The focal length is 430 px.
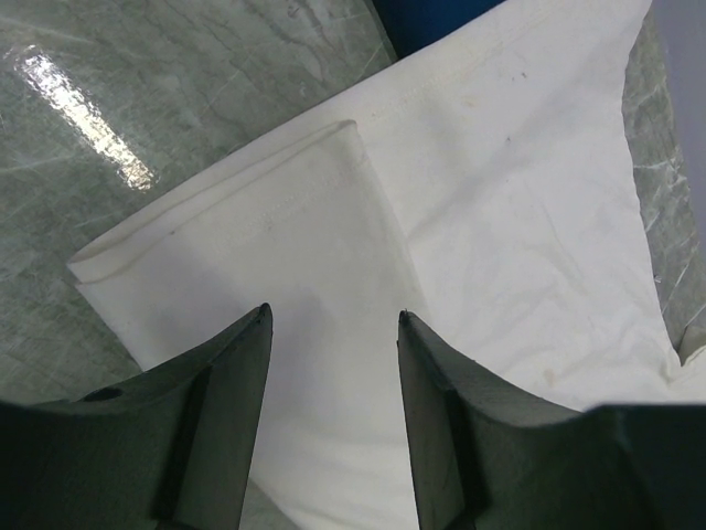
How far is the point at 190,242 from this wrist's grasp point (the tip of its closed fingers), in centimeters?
7.3

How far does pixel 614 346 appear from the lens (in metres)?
0.390

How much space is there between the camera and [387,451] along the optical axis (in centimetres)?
25.9

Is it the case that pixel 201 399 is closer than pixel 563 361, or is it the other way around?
pixel 201 399

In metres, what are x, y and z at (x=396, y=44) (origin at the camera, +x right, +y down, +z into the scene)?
(0.022, -0.111, 0.213)

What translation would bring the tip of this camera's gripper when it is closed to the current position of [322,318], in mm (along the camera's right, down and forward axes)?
(-9, 8, 71)

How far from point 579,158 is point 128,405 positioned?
337 mm

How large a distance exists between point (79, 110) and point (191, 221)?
0.178 feet

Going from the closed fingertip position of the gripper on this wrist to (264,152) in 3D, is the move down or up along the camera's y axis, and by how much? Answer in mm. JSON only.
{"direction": "up", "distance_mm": 68}

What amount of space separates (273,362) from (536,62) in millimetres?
210

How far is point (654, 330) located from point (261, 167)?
17.06 inches

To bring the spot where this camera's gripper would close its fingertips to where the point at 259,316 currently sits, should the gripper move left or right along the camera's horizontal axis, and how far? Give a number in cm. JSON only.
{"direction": "left", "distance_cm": 2.3}

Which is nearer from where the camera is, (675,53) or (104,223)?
(104,223)

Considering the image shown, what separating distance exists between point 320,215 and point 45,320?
118 mm

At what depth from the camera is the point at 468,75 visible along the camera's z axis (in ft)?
0.690

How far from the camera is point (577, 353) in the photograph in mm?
358

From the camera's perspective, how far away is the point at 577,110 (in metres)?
0.303

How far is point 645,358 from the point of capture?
43.0cm

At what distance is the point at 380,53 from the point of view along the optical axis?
214 millimetres

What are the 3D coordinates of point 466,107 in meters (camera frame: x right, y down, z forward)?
(0.057, -0.080, 0.215)

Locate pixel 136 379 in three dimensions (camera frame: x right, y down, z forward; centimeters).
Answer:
(-4.3, 2.2, 8.6)

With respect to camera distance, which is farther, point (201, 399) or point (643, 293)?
point (643, 293)

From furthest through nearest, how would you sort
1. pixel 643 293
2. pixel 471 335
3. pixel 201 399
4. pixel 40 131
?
pixel 643 293 → pixel 471 335 → pixel 40 131 → pixel 201 399

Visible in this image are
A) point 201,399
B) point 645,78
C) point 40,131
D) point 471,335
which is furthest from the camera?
point 645,78

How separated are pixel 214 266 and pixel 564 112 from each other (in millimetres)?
251

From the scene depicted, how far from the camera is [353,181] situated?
0.678ft

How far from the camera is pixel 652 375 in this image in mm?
446
